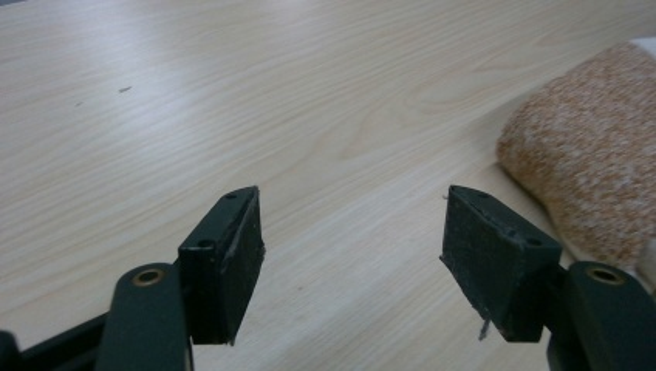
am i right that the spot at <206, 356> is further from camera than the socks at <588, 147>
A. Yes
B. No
B
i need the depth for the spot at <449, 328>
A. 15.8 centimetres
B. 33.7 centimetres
A
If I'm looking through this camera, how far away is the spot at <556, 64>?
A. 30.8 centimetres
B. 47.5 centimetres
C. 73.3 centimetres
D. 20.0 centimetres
A
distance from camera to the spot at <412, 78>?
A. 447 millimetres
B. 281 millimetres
B
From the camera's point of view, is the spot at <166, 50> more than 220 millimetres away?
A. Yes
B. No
A
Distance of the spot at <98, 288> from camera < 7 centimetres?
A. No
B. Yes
A
